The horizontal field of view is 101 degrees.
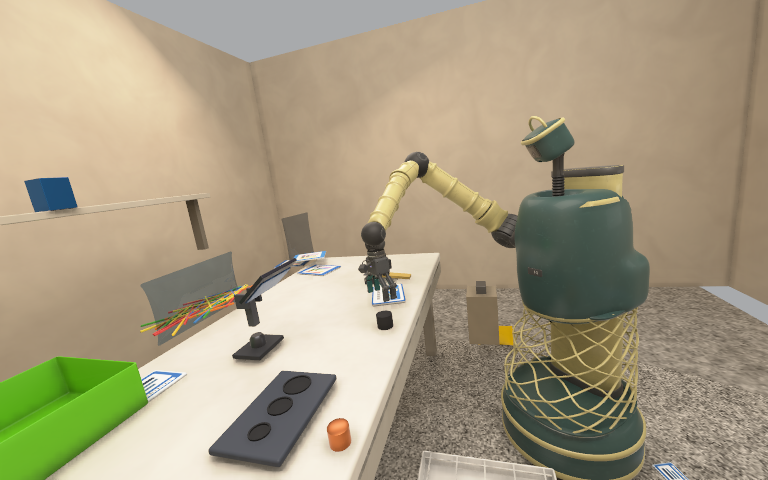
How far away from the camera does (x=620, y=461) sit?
119.3 cm

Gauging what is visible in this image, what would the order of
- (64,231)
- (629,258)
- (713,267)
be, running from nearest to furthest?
1. (629,258)
2. (64,231)
3. (713,267)

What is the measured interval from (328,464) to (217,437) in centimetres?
29.9

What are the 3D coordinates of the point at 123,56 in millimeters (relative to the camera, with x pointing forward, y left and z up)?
(2172, 1783, 1256)

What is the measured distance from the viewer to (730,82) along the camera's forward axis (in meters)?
2.392

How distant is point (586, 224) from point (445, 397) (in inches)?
48.34

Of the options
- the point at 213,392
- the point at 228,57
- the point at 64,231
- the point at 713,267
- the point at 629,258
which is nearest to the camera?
the point at 213,392

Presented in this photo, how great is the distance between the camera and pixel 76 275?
6.078 feet

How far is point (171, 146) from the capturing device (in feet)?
8.127

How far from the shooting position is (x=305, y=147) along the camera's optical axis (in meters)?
3.445

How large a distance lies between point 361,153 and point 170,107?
1.655 metres

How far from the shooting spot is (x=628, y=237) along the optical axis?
1.174 metres

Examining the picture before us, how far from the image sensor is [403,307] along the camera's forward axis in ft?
4.371

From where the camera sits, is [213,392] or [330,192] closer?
[213,392]

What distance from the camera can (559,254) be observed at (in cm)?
114.6

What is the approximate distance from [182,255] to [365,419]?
2374 mm

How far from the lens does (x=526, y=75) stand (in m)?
2.737

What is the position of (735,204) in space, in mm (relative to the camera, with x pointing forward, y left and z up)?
(2551, -2825, 285)

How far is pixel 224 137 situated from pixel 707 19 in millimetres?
4013

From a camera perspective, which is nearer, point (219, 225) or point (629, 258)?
point (629, 258)

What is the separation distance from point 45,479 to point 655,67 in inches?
152.28

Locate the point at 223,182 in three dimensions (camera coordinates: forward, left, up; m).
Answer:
(2.964, 1.499, 0.537)
